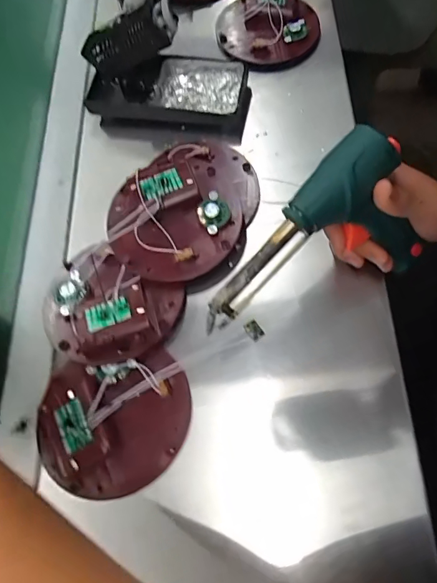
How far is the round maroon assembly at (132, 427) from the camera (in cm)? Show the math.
Edge pixels: (36, 424), (190, 424)
Actual span ≈ 12.1 cm
Apparent span = 190 - 36 = 154 px
Focal length ≈ 440 px
Distance = focal length * actual span / apparent span = 440 * 12.1 / 154 = 34.6 cm
